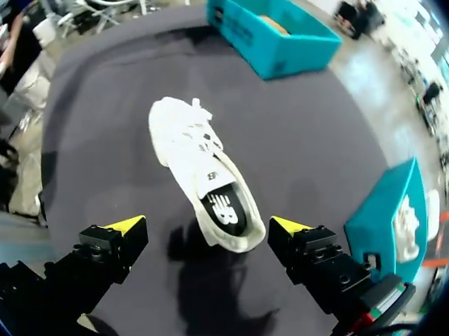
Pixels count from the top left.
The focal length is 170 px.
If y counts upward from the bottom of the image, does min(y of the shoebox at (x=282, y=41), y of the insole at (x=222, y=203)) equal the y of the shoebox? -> No
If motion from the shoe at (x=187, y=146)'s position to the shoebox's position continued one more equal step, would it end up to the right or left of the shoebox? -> Right
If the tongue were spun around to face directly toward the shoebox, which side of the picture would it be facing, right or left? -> Right
